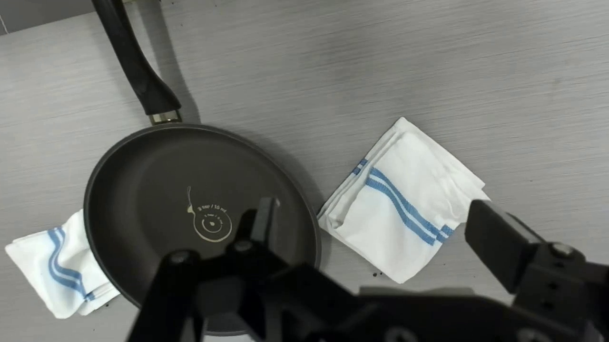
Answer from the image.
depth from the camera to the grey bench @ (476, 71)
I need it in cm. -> Approximately 39.0cm.
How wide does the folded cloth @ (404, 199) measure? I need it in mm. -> Approximately 176mm.
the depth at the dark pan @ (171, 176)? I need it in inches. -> Approximately 19.0in.
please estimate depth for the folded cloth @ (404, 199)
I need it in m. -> Approximately 0.434m.
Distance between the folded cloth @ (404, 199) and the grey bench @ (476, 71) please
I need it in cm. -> Approximately 16.7cm.
